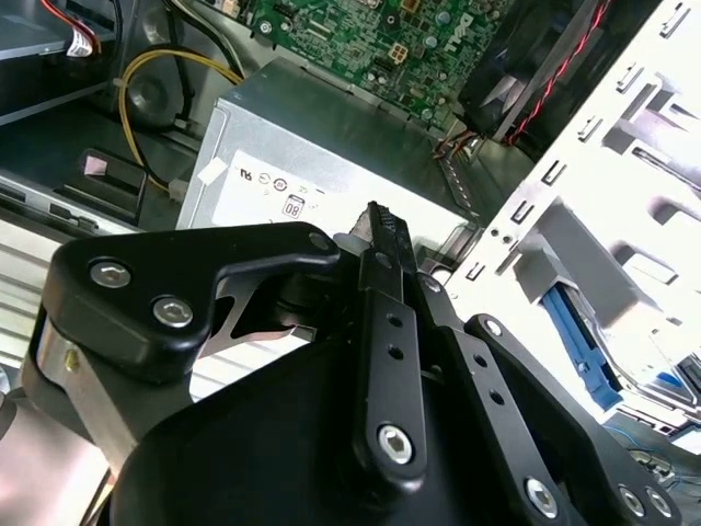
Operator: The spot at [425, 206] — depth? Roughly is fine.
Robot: 21 centimeters
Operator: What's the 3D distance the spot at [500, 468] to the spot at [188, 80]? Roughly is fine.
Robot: 35 centimeters
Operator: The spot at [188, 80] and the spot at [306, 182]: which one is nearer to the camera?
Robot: the spot at [306, 182]
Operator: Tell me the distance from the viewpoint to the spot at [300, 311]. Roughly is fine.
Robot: 11 centimeters
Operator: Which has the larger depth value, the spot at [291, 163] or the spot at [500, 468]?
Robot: the spot at [291, 163]
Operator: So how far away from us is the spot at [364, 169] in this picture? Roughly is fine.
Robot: 21 centimeters
